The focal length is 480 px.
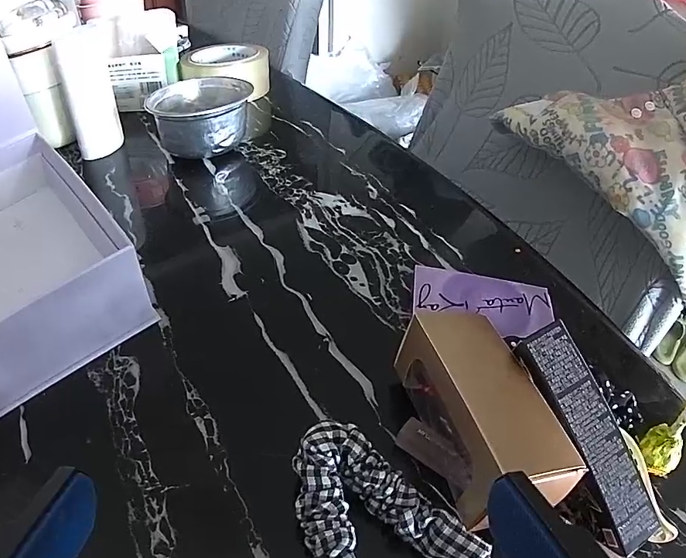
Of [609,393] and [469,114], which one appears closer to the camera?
[609,393]

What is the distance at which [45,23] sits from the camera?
336 millimetres

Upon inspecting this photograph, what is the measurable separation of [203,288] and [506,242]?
8.69 inches

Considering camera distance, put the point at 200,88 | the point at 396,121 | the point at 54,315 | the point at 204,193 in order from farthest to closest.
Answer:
the point at 396,121 > the point at 200,88 > the point at 204,193 > the point at 54,315

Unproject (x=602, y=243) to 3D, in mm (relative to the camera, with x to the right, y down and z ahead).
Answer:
(264, -42, 432)

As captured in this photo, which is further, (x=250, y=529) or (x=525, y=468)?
(x=250, y=529)

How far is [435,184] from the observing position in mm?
396

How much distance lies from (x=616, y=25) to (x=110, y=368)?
0.581 metres

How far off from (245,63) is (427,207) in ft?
0.888

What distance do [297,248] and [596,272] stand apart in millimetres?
312

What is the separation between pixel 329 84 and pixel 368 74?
20.2 cm

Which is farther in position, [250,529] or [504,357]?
[504,357]

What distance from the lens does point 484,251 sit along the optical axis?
13.15 inches

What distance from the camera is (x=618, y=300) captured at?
0.420 meters

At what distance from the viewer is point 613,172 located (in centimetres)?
34.7

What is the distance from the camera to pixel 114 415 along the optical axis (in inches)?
8.59

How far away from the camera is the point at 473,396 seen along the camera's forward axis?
0.184 metres

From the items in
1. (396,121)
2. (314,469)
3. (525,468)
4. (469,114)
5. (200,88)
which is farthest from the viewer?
(396,121)

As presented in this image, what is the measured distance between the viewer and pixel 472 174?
551 mm

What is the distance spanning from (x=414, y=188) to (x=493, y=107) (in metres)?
0.223

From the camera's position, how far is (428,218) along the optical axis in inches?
14.04

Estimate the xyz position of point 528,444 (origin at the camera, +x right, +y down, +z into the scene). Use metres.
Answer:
(0.074, 0.061, 0.166)

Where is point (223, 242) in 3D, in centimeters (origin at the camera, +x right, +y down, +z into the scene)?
(-8.2, -2.6, 32.1)
